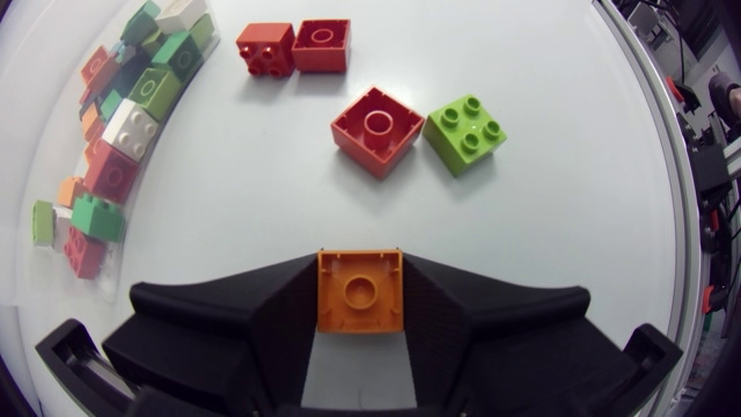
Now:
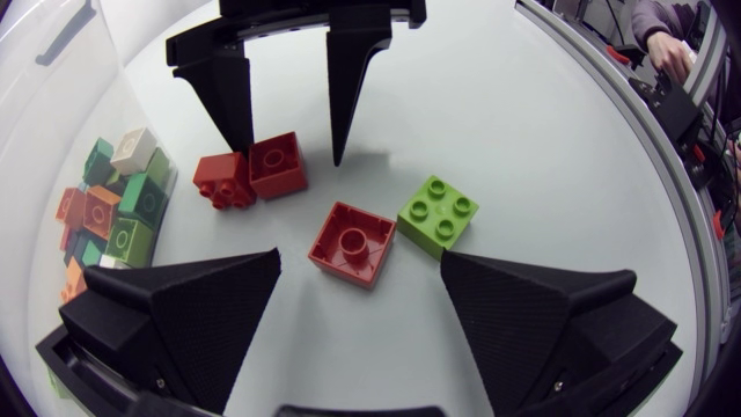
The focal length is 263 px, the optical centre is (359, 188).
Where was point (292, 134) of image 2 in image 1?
[347, 21]
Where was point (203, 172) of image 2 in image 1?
[248, 35]
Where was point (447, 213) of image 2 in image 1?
[476, 131]
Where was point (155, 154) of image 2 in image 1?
[202, 19]
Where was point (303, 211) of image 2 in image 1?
[337, 92]
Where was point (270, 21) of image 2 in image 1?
out of view
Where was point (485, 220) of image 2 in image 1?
[507, 157]
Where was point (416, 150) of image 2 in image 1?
[460, 72]
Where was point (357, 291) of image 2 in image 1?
[367, 178]
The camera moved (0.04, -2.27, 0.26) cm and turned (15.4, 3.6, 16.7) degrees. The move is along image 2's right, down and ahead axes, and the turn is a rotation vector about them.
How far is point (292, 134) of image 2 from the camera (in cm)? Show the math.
Same point in image 1: (347, 21)
Lens distortion: too large to triangulate
Estimated depth ≈ 15.8 cm
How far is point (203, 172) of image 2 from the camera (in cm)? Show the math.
Same point in image 1: (248, 35)
Lens distortion: too large to triangulate
Estimated depth ≈ 13.9 cm
